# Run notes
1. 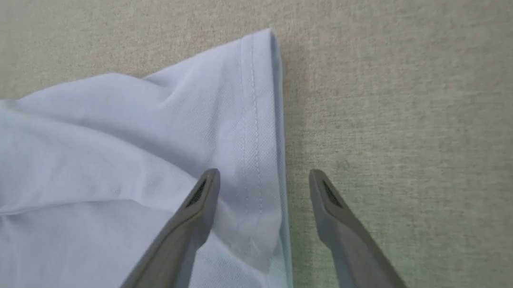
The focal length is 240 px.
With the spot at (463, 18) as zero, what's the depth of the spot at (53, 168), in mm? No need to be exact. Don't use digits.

Fifty-eight millimetres

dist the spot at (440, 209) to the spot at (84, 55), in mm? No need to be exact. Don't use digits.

Two hundred eighty-one millimetres

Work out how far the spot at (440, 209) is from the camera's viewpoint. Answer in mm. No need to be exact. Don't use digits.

One hundred five millimetres

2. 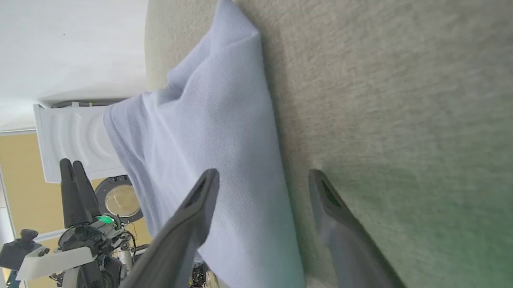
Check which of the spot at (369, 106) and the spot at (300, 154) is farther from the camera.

The spot at (300, 154)

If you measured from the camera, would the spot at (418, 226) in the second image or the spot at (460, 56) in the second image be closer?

The spot at (460, 56) in the second image

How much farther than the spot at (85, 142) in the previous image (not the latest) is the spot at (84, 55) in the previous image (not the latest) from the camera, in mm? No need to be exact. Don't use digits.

Fifty millimetres

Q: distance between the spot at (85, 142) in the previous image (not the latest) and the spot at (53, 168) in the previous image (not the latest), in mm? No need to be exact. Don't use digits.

Forty-five millimetres

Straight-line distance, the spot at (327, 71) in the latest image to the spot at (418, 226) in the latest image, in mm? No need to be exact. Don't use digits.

Seventy-two millimetres

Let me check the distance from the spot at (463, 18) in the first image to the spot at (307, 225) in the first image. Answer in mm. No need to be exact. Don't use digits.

One hundred forty millimetres

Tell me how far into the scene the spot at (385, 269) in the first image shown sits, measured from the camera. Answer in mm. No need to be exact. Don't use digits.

Sixty-two millimetres

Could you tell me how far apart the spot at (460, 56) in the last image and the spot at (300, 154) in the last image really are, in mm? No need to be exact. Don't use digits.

Eighty millimetres

